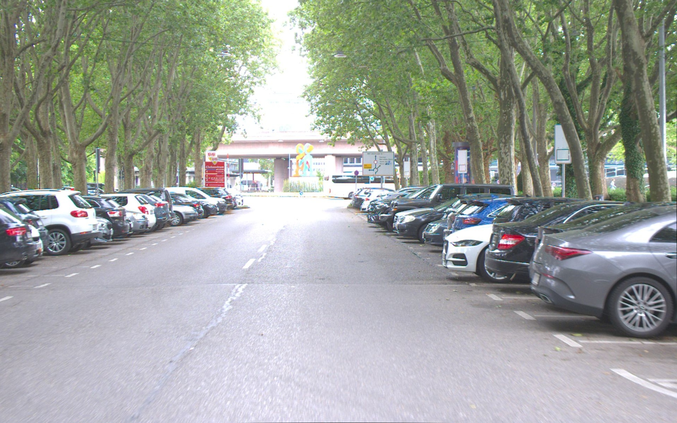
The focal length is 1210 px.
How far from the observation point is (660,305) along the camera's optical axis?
12.6m

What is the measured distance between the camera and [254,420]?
26.2ft

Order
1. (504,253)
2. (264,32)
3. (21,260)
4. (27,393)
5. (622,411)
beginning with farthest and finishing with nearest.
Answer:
(264,32) → (21,260) → (504,253) → (27,393) → (622,411)

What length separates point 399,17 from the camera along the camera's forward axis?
39973mm

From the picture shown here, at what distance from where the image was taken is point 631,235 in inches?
507

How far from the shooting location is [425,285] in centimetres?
1969

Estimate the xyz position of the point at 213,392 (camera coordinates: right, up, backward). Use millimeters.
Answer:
(-918, -1378, -9050)

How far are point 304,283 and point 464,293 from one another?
116 inches

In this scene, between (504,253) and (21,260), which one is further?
(21,260)

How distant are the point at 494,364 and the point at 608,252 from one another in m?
2.73

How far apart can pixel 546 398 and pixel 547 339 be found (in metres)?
3.64

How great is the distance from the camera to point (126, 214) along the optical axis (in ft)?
116

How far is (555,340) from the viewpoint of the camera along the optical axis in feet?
40.8

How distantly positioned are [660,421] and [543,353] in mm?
3236

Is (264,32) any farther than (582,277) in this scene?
Yes

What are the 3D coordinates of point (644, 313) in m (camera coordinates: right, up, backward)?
(3.21, -1.10, -12.59)

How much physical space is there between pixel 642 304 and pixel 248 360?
4441 millimetres

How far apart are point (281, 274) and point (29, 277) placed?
4.66m

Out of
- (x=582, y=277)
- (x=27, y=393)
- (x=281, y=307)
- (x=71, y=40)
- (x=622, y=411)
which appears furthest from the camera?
(x=71, y=40)

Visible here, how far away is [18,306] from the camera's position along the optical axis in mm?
16515

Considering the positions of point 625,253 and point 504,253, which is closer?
point 625,253

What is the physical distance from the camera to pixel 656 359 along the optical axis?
11204mm

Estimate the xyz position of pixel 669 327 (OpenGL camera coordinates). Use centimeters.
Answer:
(348, -125, -1261)
